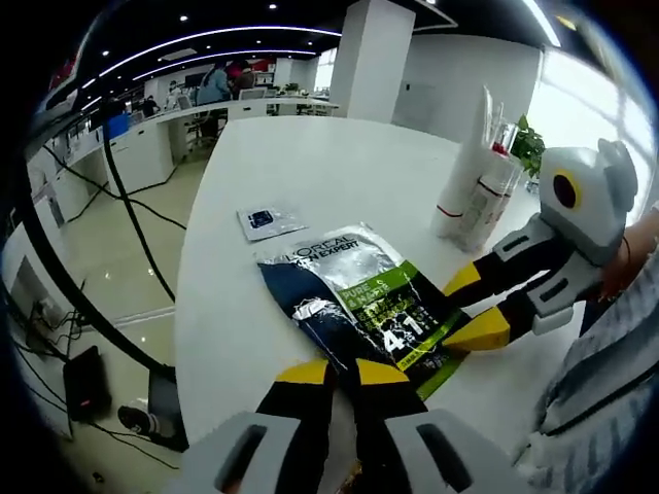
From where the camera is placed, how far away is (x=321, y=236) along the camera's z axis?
0.204 m

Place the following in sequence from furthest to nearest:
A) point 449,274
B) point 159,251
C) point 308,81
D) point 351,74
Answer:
1. point 308,81
2. point 351,74
3. point 159,251
4. point 449,274

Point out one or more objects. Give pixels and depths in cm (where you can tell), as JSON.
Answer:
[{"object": "white table", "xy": [310, 165], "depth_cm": 33.9}, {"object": "green plant", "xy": [527, 144]}, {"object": "small white-and-blue sachet", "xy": [271, 220], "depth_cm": 21.2}]

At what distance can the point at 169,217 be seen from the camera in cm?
123.8

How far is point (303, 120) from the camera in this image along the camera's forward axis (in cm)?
70.5

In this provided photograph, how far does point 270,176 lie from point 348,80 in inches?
96.00

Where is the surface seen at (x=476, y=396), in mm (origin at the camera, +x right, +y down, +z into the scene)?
(98, 97, 110)

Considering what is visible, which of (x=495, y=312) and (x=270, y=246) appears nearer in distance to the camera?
(x=495, y=312)

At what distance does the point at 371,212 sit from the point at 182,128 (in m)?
2.950

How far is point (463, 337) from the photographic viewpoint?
4.55 inches

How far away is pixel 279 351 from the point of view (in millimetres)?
122

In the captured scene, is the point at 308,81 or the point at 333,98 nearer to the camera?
the point at 333,98

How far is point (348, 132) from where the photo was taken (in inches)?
24.18

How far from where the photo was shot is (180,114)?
1304 mm

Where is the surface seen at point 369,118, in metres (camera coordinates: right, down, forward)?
(0.349, -1.662, 2.147)

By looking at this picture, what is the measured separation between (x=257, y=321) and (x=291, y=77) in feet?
18.537

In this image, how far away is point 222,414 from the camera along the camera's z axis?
0.086m

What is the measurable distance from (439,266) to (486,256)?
5.8 cm
